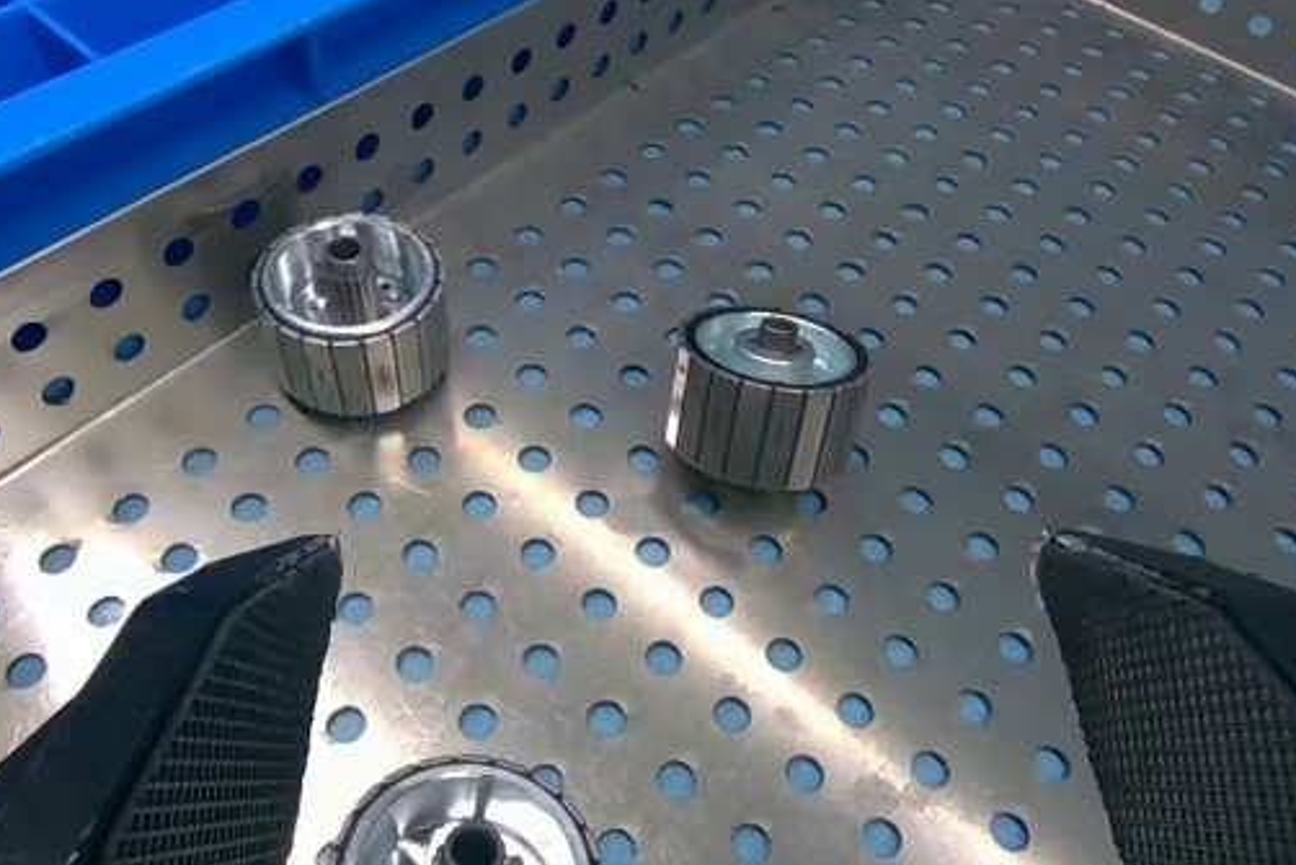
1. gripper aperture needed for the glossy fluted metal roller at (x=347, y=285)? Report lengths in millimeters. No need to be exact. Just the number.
37
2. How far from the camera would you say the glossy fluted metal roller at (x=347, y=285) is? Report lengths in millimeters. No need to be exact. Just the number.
213
